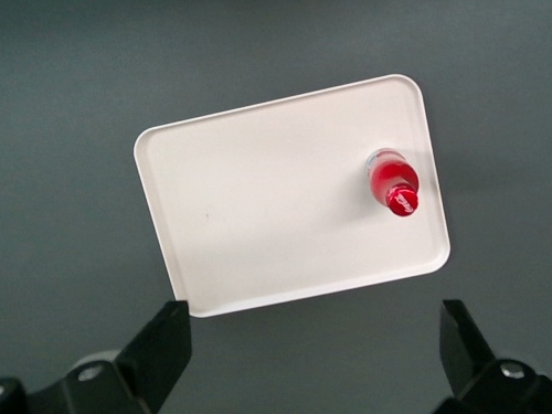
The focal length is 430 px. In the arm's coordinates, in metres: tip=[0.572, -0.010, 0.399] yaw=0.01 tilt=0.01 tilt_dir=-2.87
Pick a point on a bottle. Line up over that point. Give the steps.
Bottle: pixel (392, 177)
Going straight down, the gripper lands at: (333, 162)
Gap right in the image ≈ 0.059 m
Gap up in the image ≈ 0.004 m
Image right, in the arm's axes = (cos(yaw), sin(yaw)) = (cos(0.01), sin(0.01)) = (1.000, 0.010)
Image up, in the arm's axes = (-sin(yaw), cos(yaw)) = (-0.010, 1.000)
Move = gap right · image right + gap up · image up = 0.059 · (1.000, 0.010) + 0.004 · (-0.010, 1.000) = (0.059, 0.005) m
Goal = tip + move = (0.572, -0.010) + (0.059, 0.005) = (0.631, -0.005) m
Length of the move = √(0.059² + 0.005²) = 0.059 m
Lined up to begin with (within 0.02 m)? 0.059 ≥ 0.02, so no
